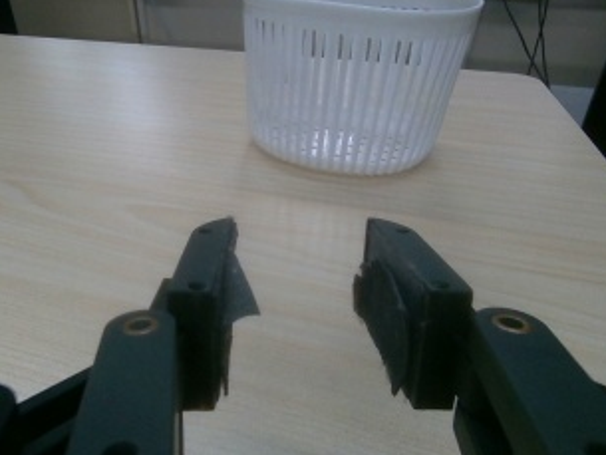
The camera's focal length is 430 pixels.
Can you measure the surface at (579, 229) to the surface at (459, 80)?
25.3 centimetres.
Which would the camera see as farther away: the surface at (175, 358) or the surface at (561, 330)?
The surface at (561, 330).
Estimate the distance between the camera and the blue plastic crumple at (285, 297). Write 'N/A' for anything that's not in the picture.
N/A
Which is nearer to us in this shot, the surface at (223, 426) or the basket at (356, 76)? Write 'N/A' for anything that's not in the picture.
The surface at (223, 426).
